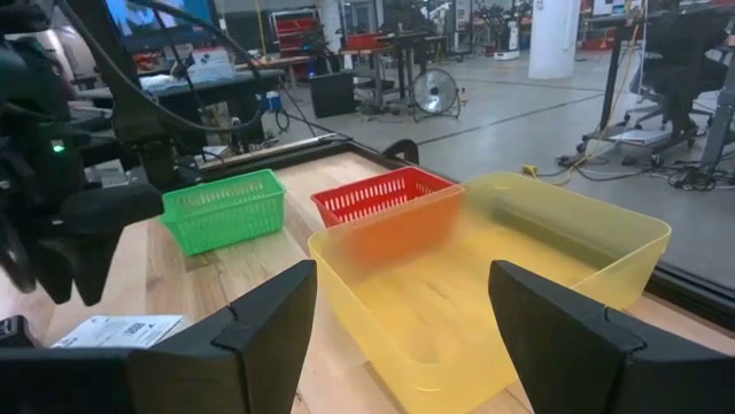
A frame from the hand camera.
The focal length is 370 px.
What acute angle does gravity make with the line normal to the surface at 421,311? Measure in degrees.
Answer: 1 degree.
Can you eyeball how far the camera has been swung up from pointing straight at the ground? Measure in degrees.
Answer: 64 degrees.
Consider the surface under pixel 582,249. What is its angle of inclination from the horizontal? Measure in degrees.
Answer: 74 degrees.
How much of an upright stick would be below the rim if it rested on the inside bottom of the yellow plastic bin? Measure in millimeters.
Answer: 66 millimetres.
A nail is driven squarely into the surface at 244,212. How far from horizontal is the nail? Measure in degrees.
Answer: 6 degrees.
